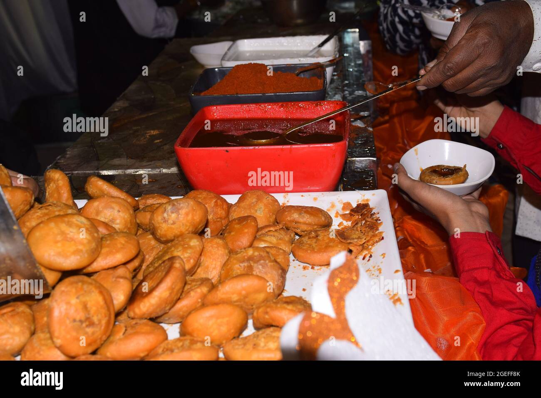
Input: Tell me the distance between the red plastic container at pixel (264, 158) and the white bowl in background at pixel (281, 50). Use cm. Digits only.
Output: 62
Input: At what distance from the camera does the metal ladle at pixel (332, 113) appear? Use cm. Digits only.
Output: 80
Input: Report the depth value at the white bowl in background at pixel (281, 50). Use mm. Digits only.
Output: 1309
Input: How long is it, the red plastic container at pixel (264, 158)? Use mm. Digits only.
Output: 218
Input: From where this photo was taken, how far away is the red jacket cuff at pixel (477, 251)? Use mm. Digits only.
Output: 775
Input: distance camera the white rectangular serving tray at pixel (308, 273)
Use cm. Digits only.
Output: 69
